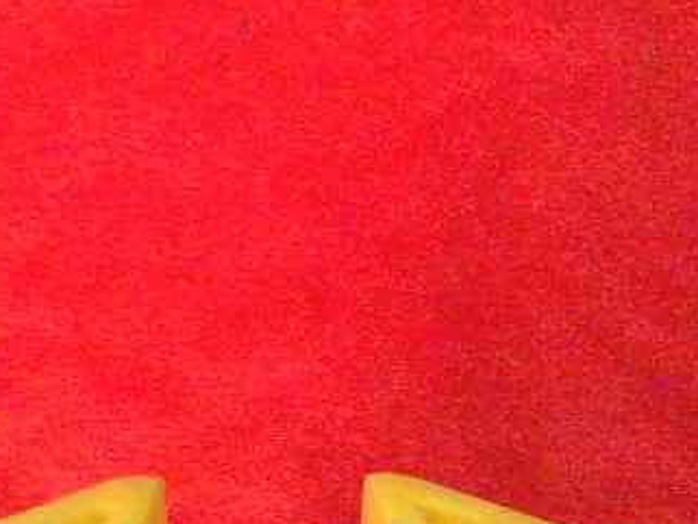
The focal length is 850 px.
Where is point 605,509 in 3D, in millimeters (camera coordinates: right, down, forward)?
(40, 39, 141)

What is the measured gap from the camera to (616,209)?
0.458 feet

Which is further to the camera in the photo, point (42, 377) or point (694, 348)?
point (42, 377)

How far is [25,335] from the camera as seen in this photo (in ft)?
0.565

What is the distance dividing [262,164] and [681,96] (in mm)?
71

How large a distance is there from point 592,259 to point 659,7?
0.041 metres

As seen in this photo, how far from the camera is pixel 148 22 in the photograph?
163mm

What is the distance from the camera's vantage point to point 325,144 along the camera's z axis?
0.502ft

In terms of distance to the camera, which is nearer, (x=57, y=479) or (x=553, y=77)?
(x=553, y=77)

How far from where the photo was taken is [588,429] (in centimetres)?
14.2

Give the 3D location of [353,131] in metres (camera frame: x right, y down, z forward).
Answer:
(0.001, -0.023, 0.152)

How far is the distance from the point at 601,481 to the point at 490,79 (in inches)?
2.65

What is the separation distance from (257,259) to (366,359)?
0.088ft

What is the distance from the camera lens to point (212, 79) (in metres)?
0.159

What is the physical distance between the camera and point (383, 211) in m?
0.150

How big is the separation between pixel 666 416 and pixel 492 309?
3.0 cm

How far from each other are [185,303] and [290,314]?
21 mm

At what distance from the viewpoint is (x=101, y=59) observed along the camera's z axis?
0.546 feet

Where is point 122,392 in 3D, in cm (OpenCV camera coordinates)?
(-4.5, 2.6, 16.6)

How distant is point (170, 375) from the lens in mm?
163

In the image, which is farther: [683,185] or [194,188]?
[194,188]
